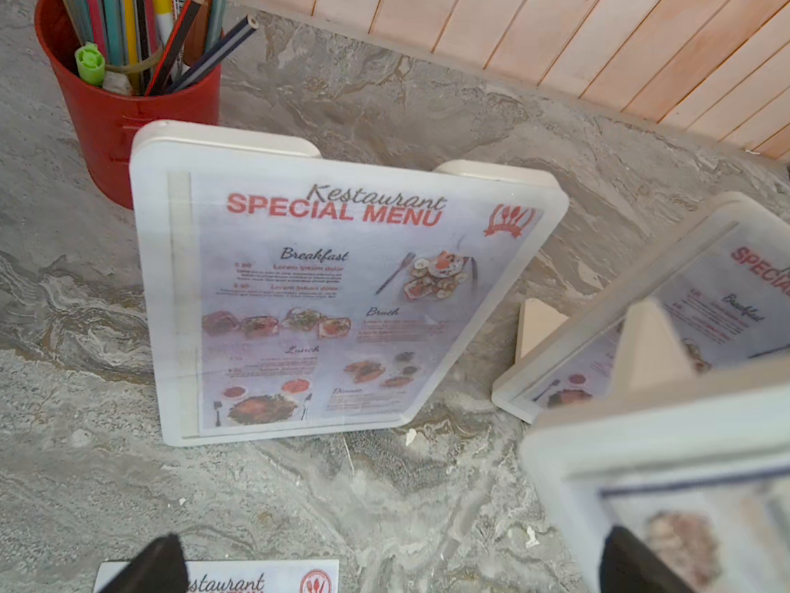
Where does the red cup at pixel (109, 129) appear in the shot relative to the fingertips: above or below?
above
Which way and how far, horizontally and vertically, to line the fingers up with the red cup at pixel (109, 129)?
left 15.9 cm and up 4.0 cm
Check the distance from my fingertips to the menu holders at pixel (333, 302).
approximately 13.1 cm
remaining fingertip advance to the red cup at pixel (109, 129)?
approximately 21.2 cm
